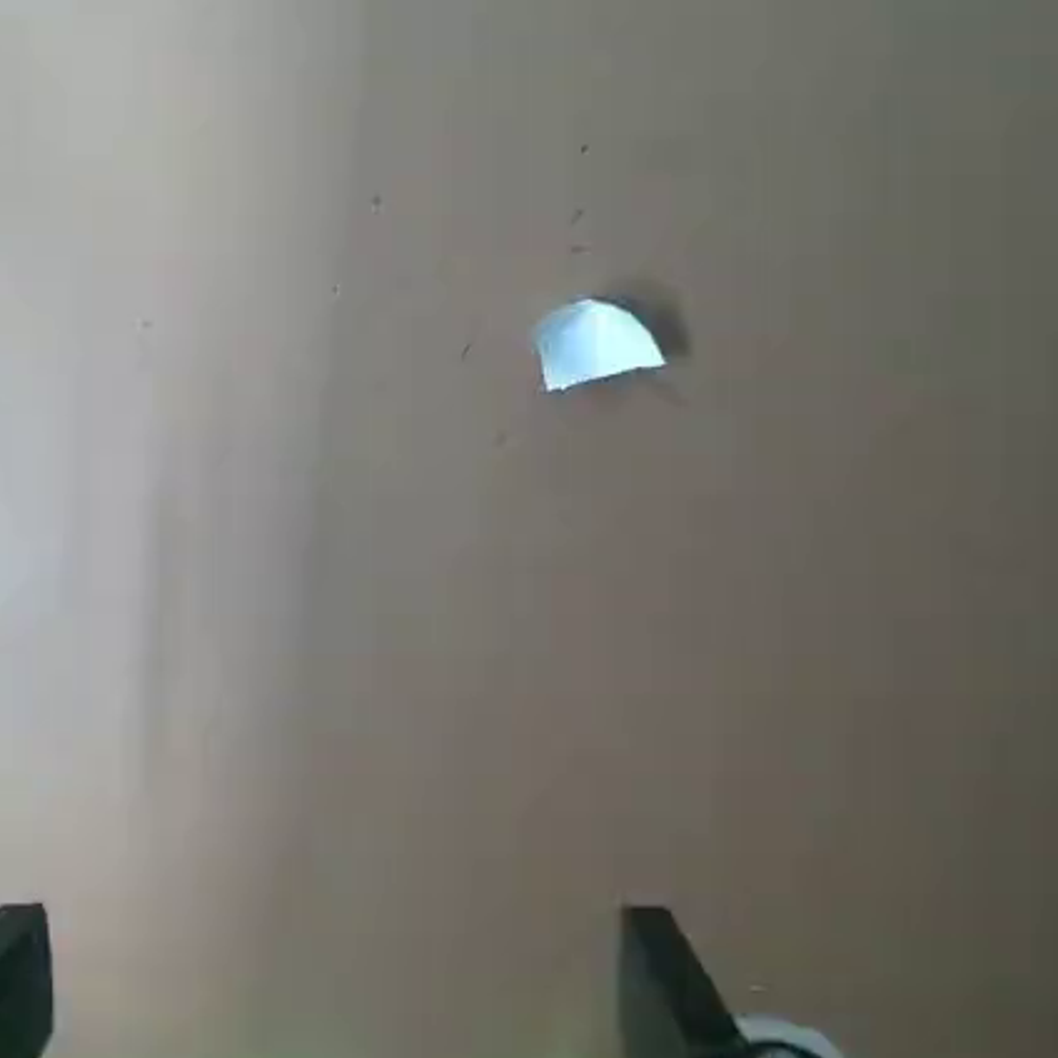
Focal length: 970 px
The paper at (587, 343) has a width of 6.1 cm.
